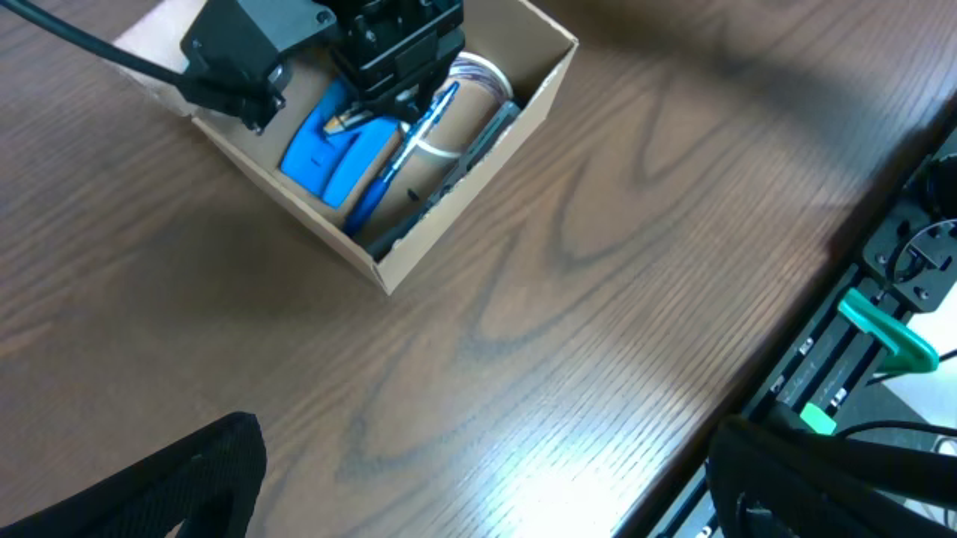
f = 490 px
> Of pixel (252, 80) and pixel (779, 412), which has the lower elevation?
Pixel (779, 412) is lower.
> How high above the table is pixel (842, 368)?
It's 2.0 cm up.
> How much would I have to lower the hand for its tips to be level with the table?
I'd estimate 25.6 cm.
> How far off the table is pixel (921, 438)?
It's 1.8 cm up.
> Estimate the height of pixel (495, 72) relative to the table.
It's 2.2 cm up.
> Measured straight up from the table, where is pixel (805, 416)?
Its height is 2.0 cm.
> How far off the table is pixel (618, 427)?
It's 0.0 cm up.
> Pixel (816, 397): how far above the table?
Its height is 1.9 cm.
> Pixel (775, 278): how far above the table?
It's 0.0 cm up.
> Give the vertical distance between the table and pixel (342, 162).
It's 2.6 cm up.
